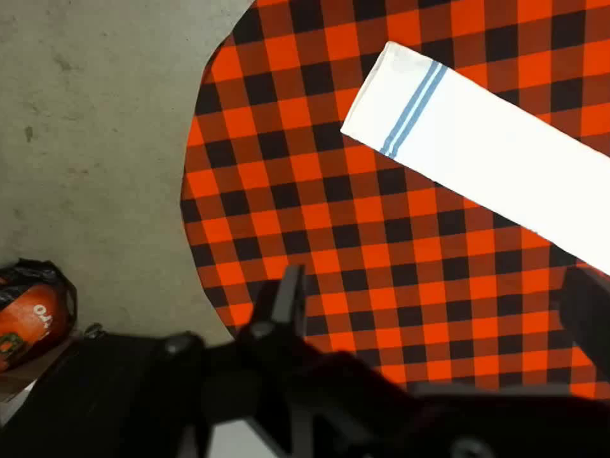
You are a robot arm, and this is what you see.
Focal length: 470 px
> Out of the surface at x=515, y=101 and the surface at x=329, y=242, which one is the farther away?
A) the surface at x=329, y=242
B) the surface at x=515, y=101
A
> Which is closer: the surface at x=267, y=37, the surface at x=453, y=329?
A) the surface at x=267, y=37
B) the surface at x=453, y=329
A
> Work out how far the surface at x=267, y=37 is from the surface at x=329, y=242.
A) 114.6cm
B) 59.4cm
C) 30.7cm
C
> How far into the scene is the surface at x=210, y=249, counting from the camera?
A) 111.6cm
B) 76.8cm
B
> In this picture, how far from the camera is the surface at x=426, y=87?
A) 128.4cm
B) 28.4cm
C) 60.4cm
C
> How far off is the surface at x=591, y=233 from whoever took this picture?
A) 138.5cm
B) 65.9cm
B
